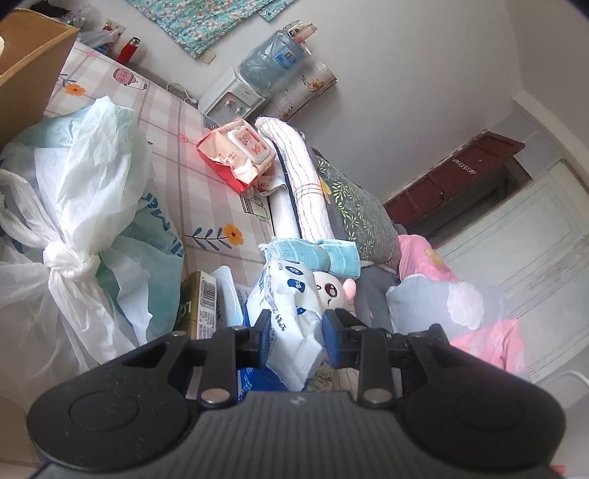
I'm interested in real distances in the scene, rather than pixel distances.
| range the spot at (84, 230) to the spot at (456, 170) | 9.8 feet |
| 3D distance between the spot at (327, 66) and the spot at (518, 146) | 6.1 feet |
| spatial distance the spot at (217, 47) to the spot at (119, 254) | 6.2 feet |
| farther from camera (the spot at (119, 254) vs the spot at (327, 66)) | the spot at (327, 66) |
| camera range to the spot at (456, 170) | 7.9 feet |
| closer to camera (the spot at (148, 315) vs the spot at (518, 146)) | the spot at (148, 315) |
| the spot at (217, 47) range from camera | 4.6 feet |
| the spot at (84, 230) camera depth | 0.4 feet |
